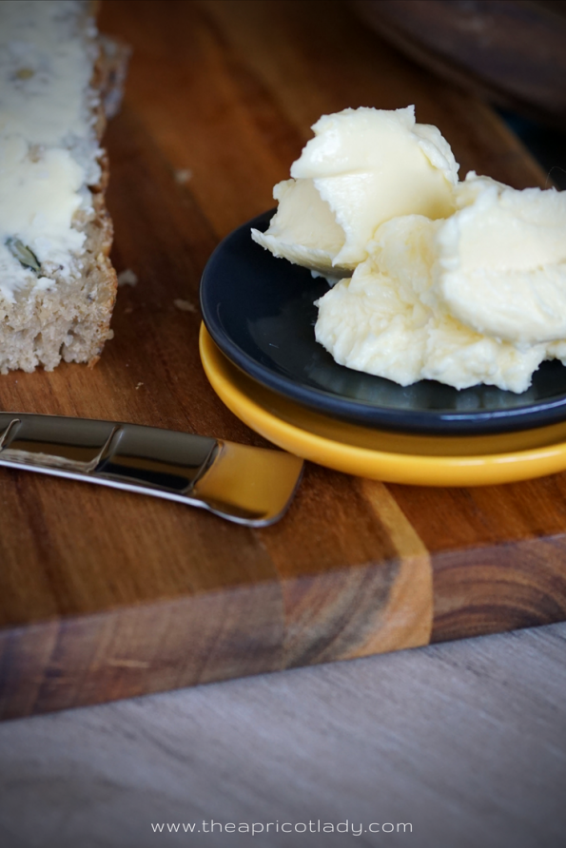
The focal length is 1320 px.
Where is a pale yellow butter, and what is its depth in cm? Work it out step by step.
Pixel: (359, 186)
Endpoints: (267, 249), (439, 131)
Apparent size = sqrt((439 - 267)**2 + (249 - 131)**2) = 209 px
Actual size ~ 4.5 cm
Depth = focal length * actual size / apparent size = 1320 * 4.5 / 209 = 28.4 cm
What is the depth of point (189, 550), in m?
0.266
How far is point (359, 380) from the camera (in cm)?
27.7
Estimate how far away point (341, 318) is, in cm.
28.2
